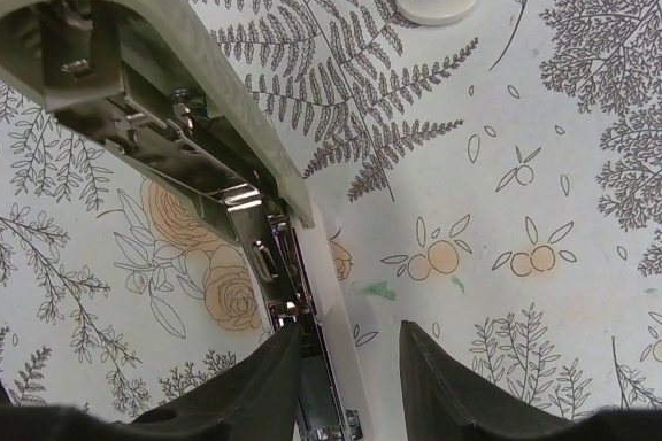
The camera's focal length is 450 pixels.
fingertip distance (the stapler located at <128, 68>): 10.1 centimetres
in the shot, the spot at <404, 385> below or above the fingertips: below
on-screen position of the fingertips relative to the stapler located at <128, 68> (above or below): below
